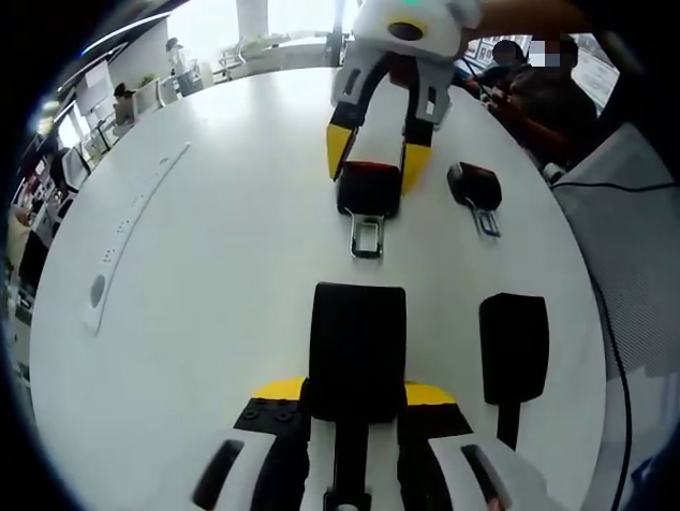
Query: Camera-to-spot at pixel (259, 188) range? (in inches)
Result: 7.7 in, roughly.
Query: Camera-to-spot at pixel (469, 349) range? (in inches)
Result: 4.9 in, roughly.
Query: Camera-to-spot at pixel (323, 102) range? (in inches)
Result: 11.9 in, roughly.
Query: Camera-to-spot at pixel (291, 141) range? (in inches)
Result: 9.4 in, roughly.
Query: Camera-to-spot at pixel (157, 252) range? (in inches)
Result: 6.4 in, roughly.
